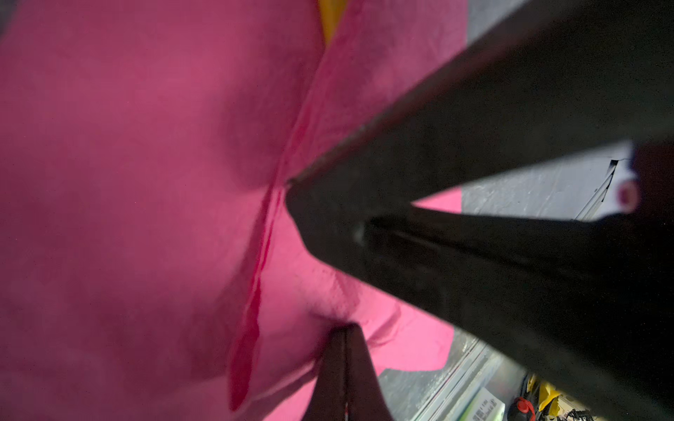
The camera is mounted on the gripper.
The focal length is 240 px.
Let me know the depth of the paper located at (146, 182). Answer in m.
0.046 m from the camera.
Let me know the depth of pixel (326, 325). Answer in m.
0.084 m from the camera.
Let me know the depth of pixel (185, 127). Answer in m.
0.047 m from the camera.
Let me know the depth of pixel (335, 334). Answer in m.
0.086 m from the camera.
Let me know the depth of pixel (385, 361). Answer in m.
0.106 m from the camera.
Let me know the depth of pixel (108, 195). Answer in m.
0.044 m from the camera.
